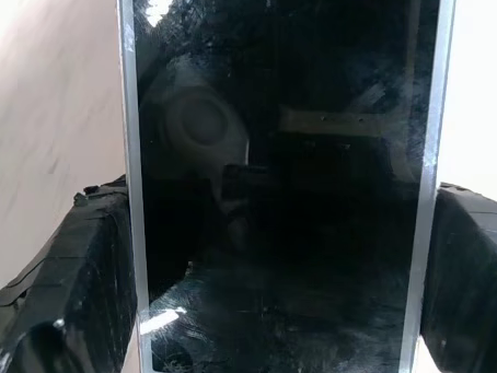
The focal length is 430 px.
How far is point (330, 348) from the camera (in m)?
0.078
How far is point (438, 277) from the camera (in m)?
0.073
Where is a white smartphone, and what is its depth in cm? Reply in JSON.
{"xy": [285, 19], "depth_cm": 6.8}
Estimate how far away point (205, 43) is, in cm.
7.1
